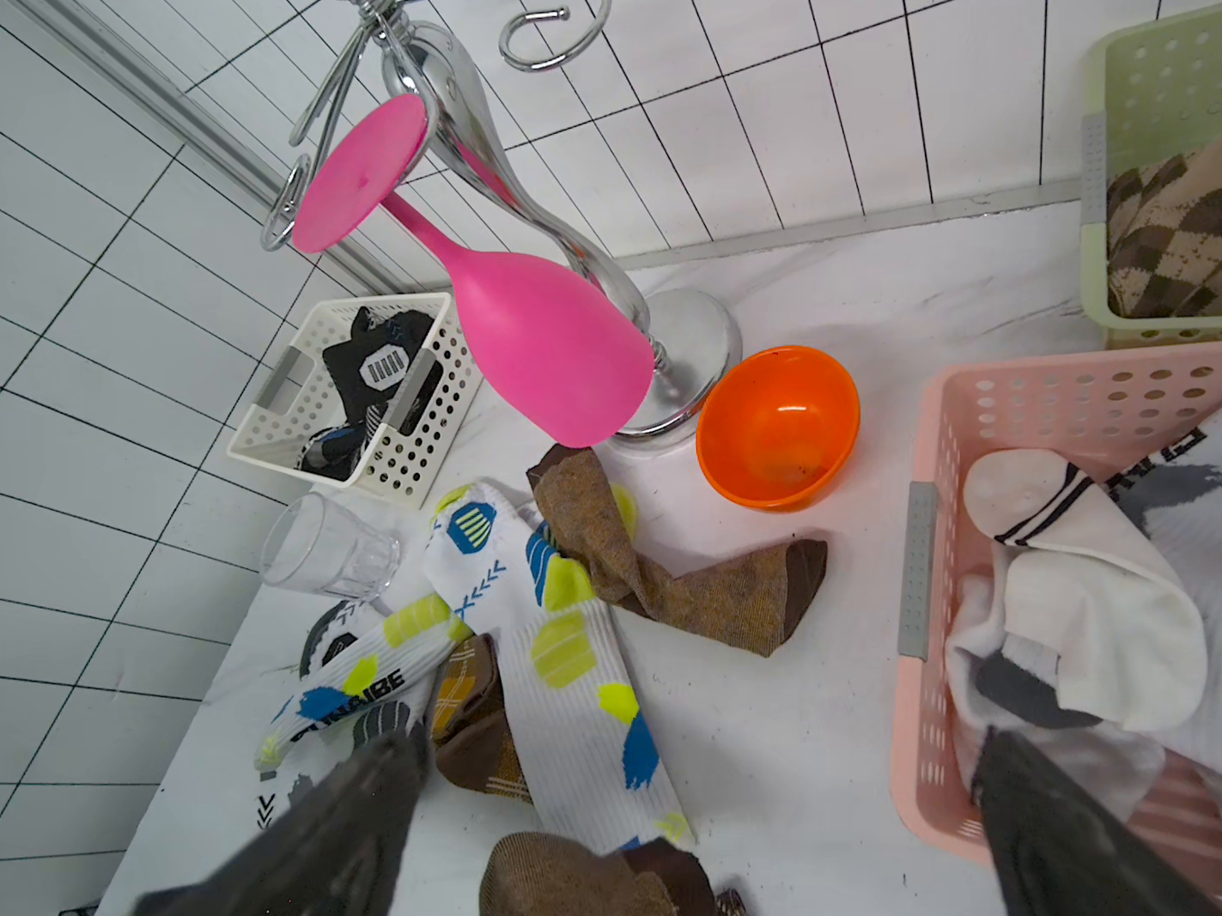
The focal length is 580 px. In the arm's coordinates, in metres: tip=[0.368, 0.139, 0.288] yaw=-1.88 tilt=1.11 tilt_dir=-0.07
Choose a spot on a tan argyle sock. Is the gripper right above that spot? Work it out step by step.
Tan argyle sock: pixel (1184, 227)
Spot straight below the gripper: (914, 831)
Error right in the image ~ 0.189 m
Error up in the image ~ 0.233 m
Image right, in the arm's axes = (cos(yaw), sin(yaw)) = (cos(-1.88), sin(-1.88)) = (-0.304, -0.953)
Image up, in the arm's axes = (-sin(yaw), cos(yaw)) = (0.953, -0.304)
Move = error right * image right + error up * image up = 0.189 * (-0.304, -0.953) + 0.233 * (0.953, -0.304) = (0.165, -0.251) m
Target = tip + move = (0.368, 0.139) + (0.165, -0.251) = (0.533, -0.112) m
Length of the move = sqrt(0.165**2 + (-0.251)**2) = 0.300 m
Lined up (within 0.02 m)? 0.300 >= 0.02, so no
